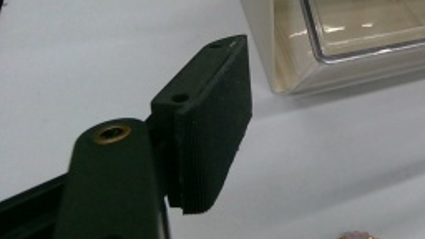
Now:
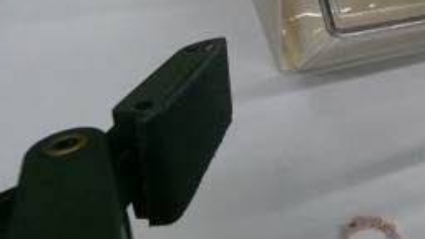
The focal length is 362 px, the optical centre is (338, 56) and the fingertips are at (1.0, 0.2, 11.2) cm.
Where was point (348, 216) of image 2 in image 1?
[337, 232]
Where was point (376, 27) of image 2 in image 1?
[362, 53]
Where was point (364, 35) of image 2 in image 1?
[350, 61]
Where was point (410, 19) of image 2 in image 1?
[393, 45]
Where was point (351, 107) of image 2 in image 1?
[341, 126]
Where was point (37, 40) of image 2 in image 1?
[42, 65]
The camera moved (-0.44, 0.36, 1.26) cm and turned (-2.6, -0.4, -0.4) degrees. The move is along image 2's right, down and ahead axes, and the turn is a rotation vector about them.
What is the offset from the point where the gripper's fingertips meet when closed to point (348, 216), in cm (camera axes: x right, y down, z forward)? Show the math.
Same point in image 1: (337, 232)
Lens distortion: small, but there's too little parallax to triangulate reliably
Depth by eye ≈ 17.9 cm
Right of the camera = (x - centre x) * depth / focal length = (348 - 338) * 17.9 / 362 = 0.5 cm
Down from the camera = (y - centre y) * depth / focal length = (216 - 56) * 17.9 / 362 = 7.9 cm
Offset = (right, down, depth) - fingertips = (0.5, 7.9, 17.9) - (1.0, 0.2, 11.2) = (-0.5, 7.7, 6.7) cm
Between the fingers? no
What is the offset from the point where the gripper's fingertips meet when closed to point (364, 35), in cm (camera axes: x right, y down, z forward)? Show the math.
Same point in image 1: (350, 61)
Lens distortion: small
With the camera's turn undone = (350, 61) rotated by (2.6, 0.4, 0.4) degrees = (353, 45)
Parallax in x = 353 - 364 = -11 px
Pixels from centre = 353 - 338 = 15 px
Depth = (focal length * move right - pixels from centre * move ahead) / parallax = (362 * (-0.44) - 15 * 1.26) / (-11) = (-159.28 - 18.9) / (-11) = -178.18 / (-11) = 16.2 cm
Right of the camera = (x - centre x) * depth / focal length = (364 - 338) * 16.2 / 362 = 1.2 cm
Down from the camera = (y - centre y) * depth / focal length = (35 - 56) * 16.2 / 362 = -0.9 cm
Offset = (right, down, depth) - fingertips = (1.2, -0.9, 16.2) - (1.0, 0.2, 11.2) = (0.2, -1.1, 5.0) cm
Between the fingers? no
